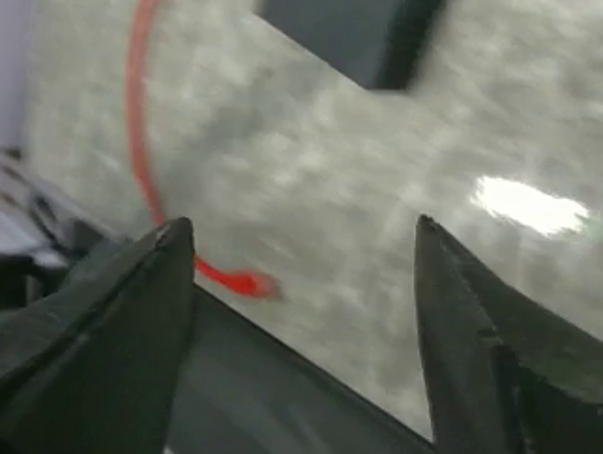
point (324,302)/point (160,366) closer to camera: Point (160,366)
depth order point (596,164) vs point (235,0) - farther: Point (235,0)
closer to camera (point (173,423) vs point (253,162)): Point (253,162)
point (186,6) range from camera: 49.2 cm
